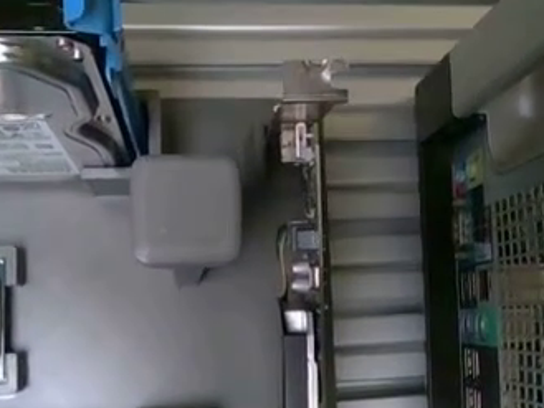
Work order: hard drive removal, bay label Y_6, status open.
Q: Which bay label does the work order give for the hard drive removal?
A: The work order gives the bay label as Y_6.
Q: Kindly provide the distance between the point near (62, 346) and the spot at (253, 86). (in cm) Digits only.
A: 15.5
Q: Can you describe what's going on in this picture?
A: A circuit card with a metal bracket at one end stands on edge on a grey surface in front of a ridged, pale backdrop. A hard drive in a blue holder is at the upper left, with a rounded grey block beside it. Along the right side is a dark-framed item with a mesh grille and some colourful connectors.
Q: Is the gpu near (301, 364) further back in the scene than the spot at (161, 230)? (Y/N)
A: Y
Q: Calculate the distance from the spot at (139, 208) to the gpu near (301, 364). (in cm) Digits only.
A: 9.2
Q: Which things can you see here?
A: Hard drive, blue holder, grey block, circuit card, mesh grille, colourful connectors
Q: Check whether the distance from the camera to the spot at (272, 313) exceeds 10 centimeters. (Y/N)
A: Y
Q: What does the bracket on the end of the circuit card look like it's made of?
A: Shiny metal
